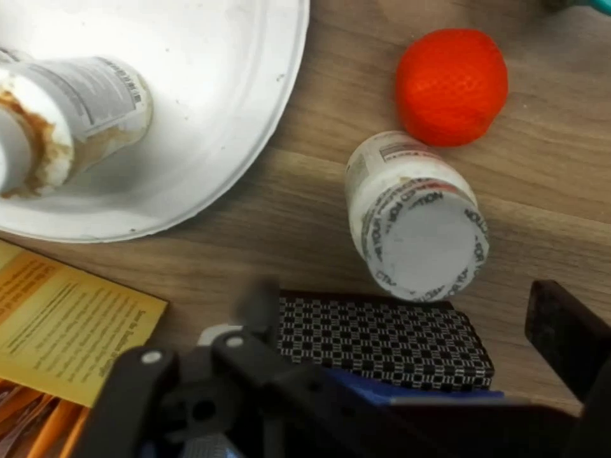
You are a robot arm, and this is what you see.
the orange plushie real width (millimeters)	43
the patterned box observed depth (millimeters)	208
closest between the capped bottle at (x=91, y=105) and the plate	capped bottle
